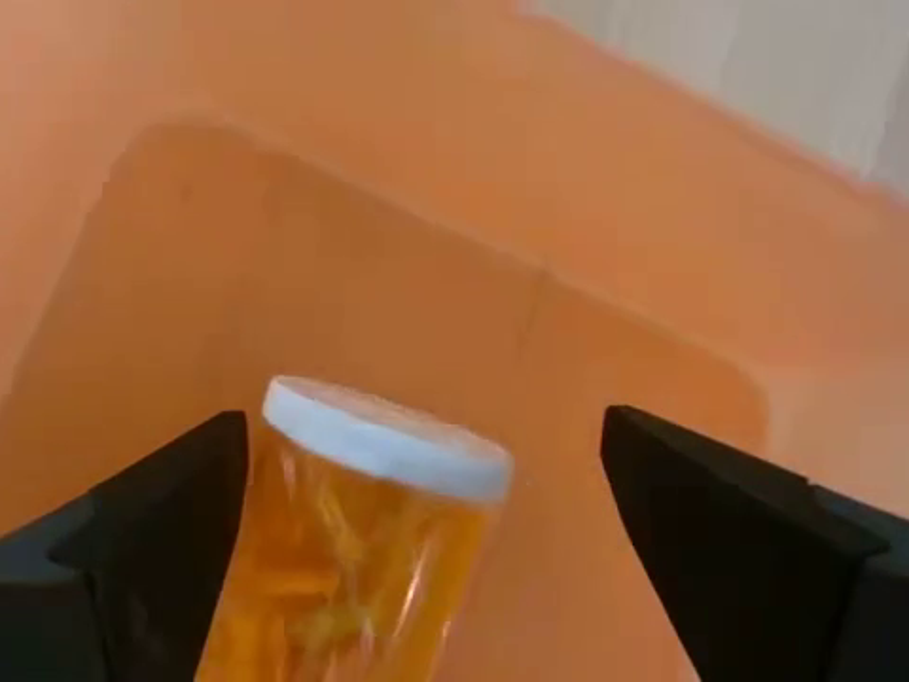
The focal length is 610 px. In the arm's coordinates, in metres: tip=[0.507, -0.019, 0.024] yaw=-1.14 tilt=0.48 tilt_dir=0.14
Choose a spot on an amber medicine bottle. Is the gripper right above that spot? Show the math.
Amber medicine bottle: pixel (360, 531)
Where the gripper would land: (435, 444)
Error right in the image ≈ -0.014 m
Error up in the image ≈ -0.016 m
Image right, in the arm's axes = (cos(yaw), sin(yaw)) = (cos(-1.14), sin(-1.14)) = (0.418, -0.909)
Image up, in the arm's axes = (-sin(yaw), cos(yaw)) = (0.909, 0.418)
Move = error right · image right + error up · image up = -0.014 · (0.418, -0.909) + (-0.016) · (0.909, 0.418) = (-0.020, 0.006) m
New position = tip + move = (0.507, -0.019) + (-0.020, 0.006) = (0.487, -0.013) m
Distance to move = √((-0.020)² + 0.006²) = 0.021 m
Lined up (within 0.02 m)? 0.021 ≥ 0.02, so no
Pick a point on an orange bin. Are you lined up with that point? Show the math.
Orange bin: pixel (394, 285)
Where the gripper would land: (435, 444)
Error right in the image ≈ -0.003 m
Error up in the image ≈ 0.033 m
Image right, in the arm's axes = (cos(yaw), sin(yaw)) = (cos(-1.14), sin(-1.14)) = (0.418, -0.909)
Image up, in the arm's axes = (-sin(yaw), cos(yaw)) = (0.909, 0.418)
Move = error right · image right + error up · image up = -0.003 · (0.418, -0.909) + 0.033 · (0.909, 0.418) = (0.029, 0.017) m
New position = tip + move = (0.507, -0.019) + (0.029, 0.017) = (0.536, -0.002) m
Distance to move = √(0.029² + 0.017²) = 0.034 m
Lined up (within 0.02 m)? 0.034 ≥ 0.02, so no
